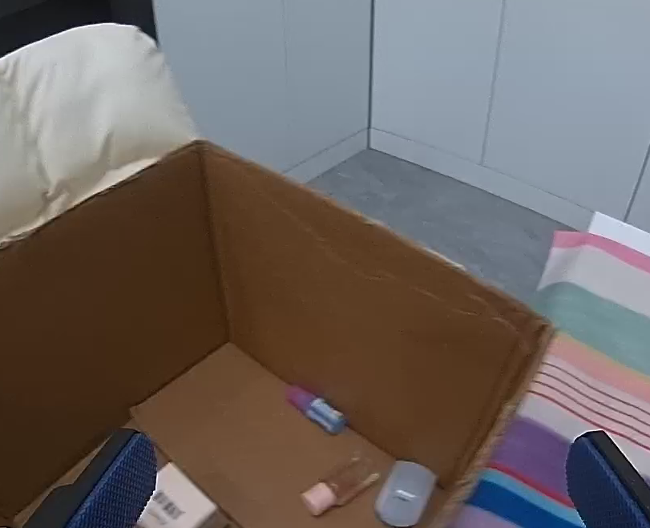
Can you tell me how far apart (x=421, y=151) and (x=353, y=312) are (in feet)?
4.362

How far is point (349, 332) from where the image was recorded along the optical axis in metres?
0.340

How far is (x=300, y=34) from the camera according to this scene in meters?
1.223

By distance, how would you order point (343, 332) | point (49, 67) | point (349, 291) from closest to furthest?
point (349, 291), point (343, 332), point (49, 67)

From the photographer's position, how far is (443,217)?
136.5cm

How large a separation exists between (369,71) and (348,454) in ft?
4.550

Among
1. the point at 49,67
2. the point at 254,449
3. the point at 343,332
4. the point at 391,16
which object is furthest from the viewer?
the point at 391,16

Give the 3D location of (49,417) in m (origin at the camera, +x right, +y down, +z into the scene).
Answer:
(-0.216, 0.115, 0.326)

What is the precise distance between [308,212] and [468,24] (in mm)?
1179

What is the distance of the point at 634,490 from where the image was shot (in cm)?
7.3

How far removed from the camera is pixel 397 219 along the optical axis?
4.476 ft

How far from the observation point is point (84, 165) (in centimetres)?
46.0

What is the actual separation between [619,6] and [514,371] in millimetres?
1118

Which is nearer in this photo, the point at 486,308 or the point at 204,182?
the point at 486,308

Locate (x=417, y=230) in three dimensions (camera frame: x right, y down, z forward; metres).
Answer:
(0.253, -0.093, 1.325)

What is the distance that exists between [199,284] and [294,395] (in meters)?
0.129

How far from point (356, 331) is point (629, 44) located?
3.607 feet

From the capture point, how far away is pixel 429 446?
0.344 m

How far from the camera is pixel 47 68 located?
1.385ft

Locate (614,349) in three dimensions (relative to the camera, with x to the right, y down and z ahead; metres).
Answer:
(0.277, 0.080, 0.409)

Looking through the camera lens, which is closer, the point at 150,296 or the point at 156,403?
the point at 150,296

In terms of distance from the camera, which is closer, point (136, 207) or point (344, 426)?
point (136, 207)

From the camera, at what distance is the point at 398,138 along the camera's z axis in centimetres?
159.6
